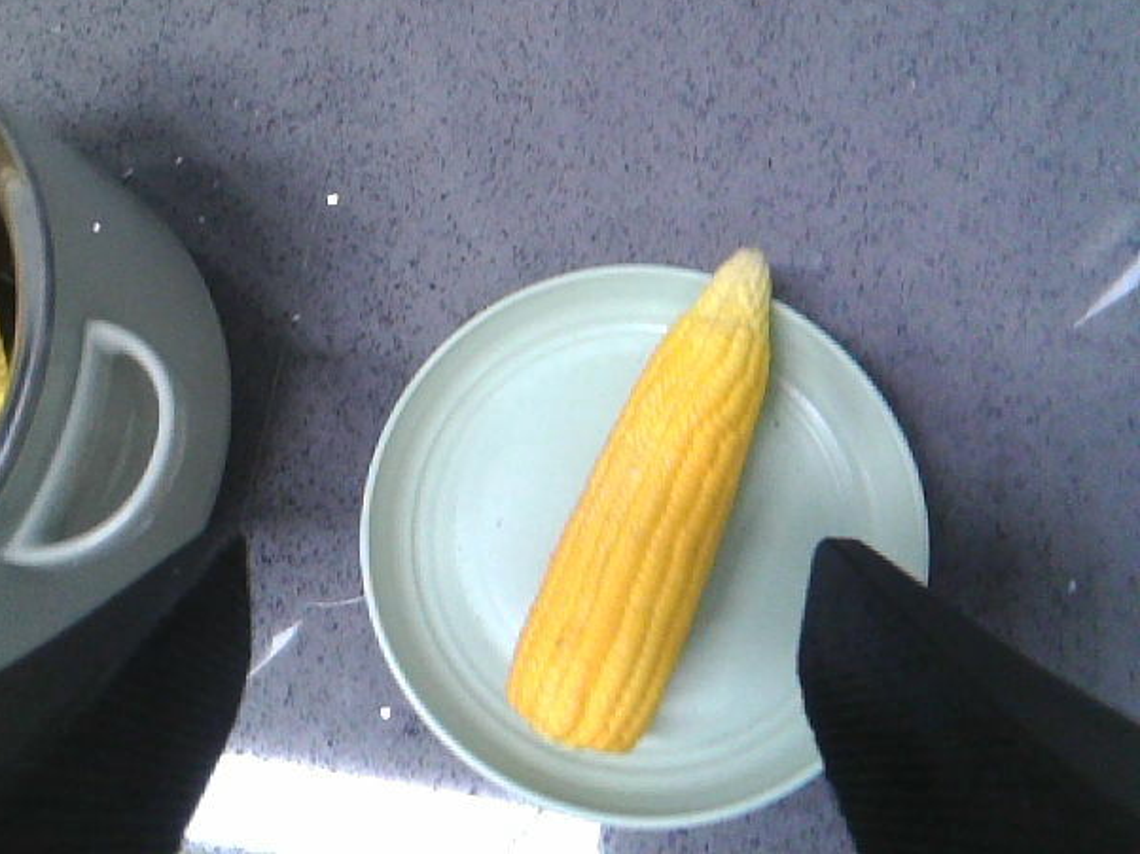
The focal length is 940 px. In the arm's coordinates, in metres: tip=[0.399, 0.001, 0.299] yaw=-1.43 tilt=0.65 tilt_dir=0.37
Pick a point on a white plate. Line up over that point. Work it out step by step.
White plate: at (493, 436)
Where the gripper would land: (624, 616)
Gap right in the picture ≈ -0.052 m
Gap up in the picture ≈ 0.068 m
Picture right, in the arm's axes = (cos(yaw), sin(yaw)) = (cos(-1.43), sin(-1.43)) = (0.140, -0.990)
Picture up, in the arm's axes = (-sin(yaw), cos(yaw)) = (0.990, 0.140)
Move = gap right × picture right + gap up × picture up = -0.052 × (0.140, -0.990) + 0.068 × (0.990, 0.140) = (0.060, 0.061) m
New position = tip + move = (0.399, 0.001) + (0.060, 0.061) = (0.459, 0.062) m
Distance to move = √(0.060² + 0.061²) = 0.086 m
Lined up to begin with (within 0.02 m)? 0.086 ≥ 0.02, so no
